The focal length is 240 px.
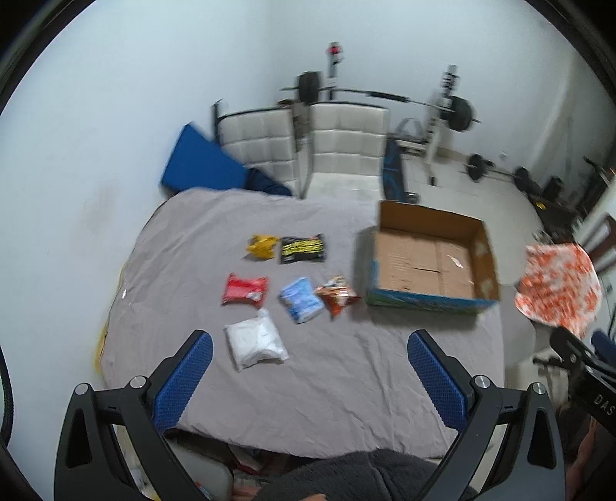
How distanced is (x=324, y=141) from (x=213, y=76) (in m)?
0.688

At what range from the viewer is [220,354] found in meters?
0.495

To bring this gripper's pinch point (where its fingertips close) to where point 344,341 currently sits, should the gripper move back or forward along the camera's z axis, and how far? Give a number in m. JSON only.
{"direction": "forward", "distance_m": 0.382}

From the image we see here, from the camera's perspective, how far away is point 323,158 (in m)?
1.226

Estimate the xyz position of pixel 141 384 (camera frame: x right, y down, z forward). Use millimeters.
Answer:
(-64, 47, 65)

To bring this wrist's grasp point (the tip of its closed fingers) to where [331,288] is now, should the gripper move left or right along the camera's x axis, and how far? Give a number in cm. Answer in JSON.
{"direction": "right", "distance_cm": 5.4}

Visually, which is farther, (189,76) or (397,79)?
(397,79)

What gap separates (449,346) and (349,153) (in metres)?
1.065

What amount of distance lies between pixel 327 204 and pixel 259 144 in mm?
641

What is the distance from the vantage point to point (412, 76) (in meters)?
1.448

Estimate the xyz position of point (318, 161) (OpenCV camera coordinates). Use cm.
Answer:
(5.5, -55.6, 123.9)

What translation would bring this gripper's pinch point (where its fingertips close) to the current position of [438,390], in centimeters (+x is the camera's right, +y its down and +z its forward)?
(5.5, 2.0, -5.2)

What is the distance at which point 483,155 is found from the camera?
75.67 inches

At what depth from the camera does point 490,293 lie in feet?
1.589

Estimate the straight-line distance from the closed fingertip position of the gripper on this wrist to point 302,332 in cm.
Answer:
41.7

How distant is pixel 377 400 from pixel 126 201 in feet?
2.981

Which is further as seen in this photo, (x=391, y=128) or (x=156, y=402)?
(x=391, y=128)

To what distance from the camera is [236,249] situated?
65.1 centimetres

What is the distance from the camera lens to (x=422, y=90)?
5.055 ft

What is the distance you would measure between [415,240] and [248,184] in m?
0.859

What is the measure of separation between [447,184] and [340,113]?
1.419 meters

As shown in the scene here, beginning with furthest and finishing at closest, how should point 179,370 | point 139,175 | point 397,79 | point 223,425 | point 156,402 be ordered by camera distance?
point 397,79 > point 139,175 > point 223,425 > point 179,370 > point 156,402

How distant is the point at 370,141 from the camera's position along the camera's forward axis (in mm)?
1107

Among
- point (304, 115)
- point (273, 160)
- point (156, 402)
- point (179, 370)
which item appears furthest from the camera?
point (304, 115)

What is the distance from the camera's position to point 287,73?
1.614m

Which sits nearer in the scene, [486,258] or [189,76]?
[486,258]

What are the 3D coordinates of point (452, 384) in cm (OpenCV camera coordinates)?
(5.5, 4.6, 6.9)
